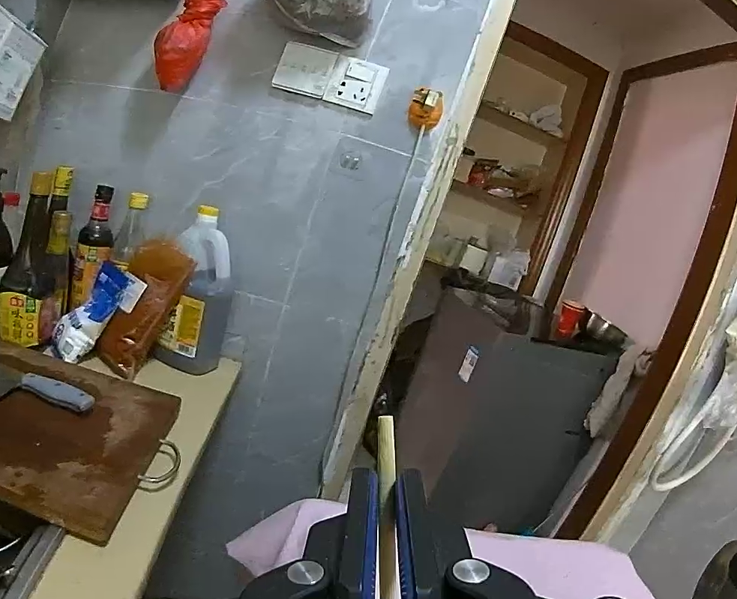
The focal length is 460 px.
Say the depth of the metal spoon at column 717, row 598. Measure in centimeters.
Approximately 14.4 cm.
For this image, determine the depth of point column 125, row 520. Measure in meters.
I'd estimate 0.358 m.
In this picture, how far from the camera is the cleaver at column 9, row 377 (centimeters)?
About 43.7 cm.
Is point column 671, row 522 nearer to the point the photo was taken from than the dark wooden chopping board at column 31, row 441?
No
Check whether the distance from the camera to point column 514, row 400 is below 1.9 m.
Yes
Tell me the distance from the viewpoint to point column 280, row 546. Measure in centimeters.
44.2 cm.
